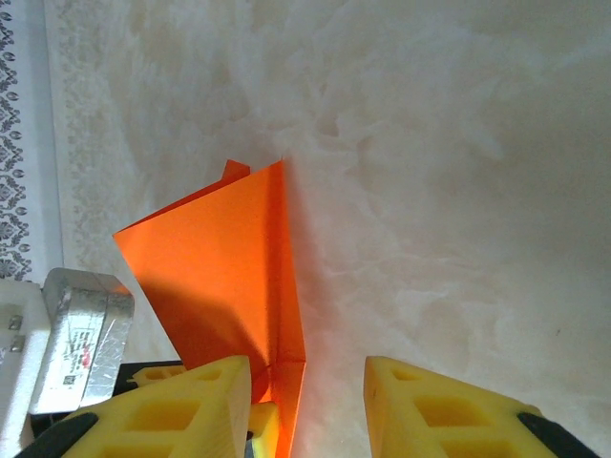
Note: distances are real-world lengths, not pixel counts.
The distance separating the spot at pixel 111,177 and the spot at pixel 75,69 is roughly 17.7 cm.
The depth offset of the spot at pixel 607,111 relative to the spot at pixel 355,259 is -6.5 cm.
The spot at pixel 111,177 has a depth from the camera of 39.1 cm.
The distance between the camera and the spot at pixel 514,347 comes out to 12.0 cm.
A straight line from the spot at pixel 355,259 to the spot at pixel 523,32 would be 9.9 cm long.
